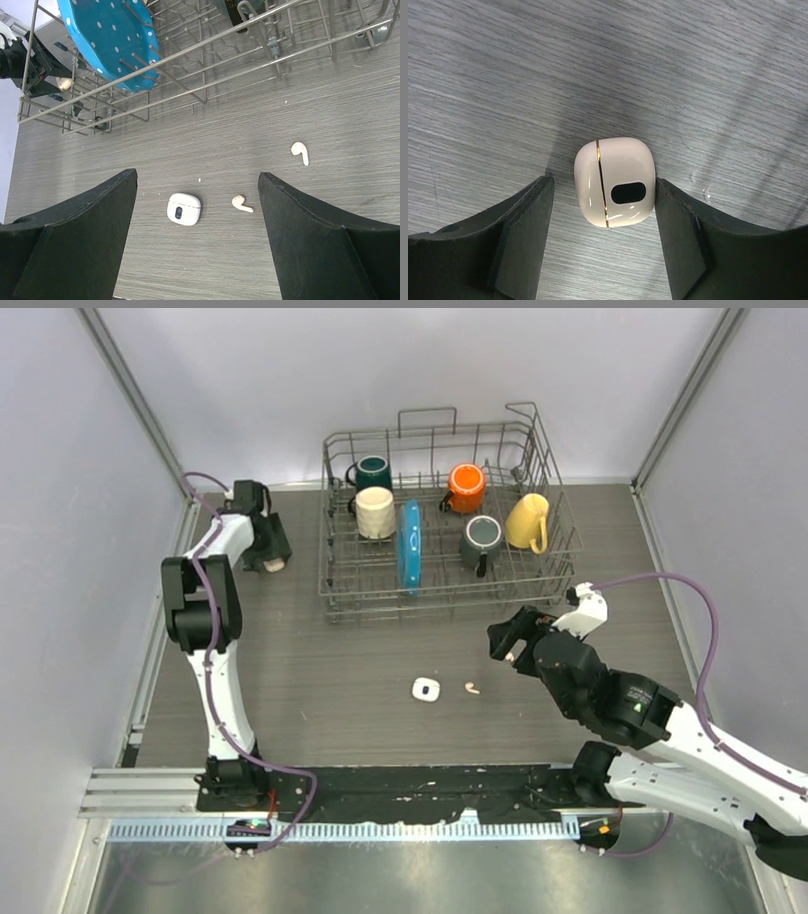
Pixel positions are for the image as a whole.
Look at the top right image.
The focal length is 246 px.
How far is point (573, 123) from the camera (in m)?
0.139
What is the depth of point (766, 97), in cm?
13.9
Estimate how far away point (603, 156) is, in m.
0.126
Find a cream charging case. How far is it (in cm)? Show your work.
Location: (614, 182)
Edges: (610, 138), (620, 226)
Size in pixels = √((620 − 610)² + (226 − 138)²) = 89 px
Real size ≈ 5.0 cm
Distance from the camera = focal length × real size / size in pixels = 246 × 5.0 / 89 = 13.8 cm
